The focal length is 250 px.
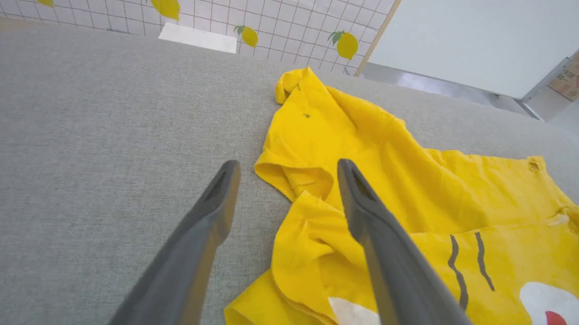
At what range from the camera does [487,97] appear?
1.389 metres

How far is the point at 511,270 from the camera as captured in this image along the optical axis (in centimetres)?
21.7

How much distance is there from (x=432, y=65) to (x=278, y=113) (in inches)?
47.15

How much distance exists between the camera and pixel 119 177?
0.180 m

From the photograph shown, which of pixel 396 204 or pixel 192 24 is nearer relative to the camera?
pixel 396 204

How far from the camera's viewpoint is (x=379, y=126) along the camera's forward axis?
26.2 cm

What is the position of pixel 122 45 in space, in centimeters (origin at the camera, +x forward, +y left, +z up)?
(28.5, 20.5, 14.4)

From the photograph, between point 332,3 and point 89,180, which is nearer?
point 89,180

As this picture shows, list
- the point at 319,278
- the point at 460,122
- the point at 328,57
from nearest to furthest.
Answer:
the point at 319,278 → the point at 460,122 → the point at 328,57

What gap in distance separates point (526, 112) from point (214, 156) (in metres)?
1.886

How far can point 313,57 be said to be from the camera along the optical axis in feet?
2.887

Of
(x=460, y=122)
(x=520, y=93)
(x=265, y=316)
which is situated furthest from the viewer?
(x=520, y=93)

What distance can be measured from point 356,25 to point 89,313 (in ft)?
3.021

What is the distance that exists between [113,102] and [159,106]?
0.133 ft

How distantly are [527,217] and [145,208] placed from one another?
383 mm

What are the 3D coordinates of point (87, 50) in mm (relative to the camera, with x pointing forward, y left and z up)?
(261, 229, 127)

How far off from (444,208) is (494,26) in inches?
48.81

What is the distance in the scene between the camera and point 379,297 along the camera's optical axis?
67 mm

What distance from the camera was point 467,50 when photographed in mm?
1112

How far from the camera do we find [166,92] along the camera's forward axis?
0.808 feet

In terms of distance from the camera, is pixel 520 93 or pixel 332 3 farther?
pixel 520 93

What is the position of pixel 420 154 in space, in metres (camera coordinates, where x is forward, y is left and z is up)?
(0.244, -0.126, 0.008)

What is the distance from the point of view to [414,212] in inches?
8.92
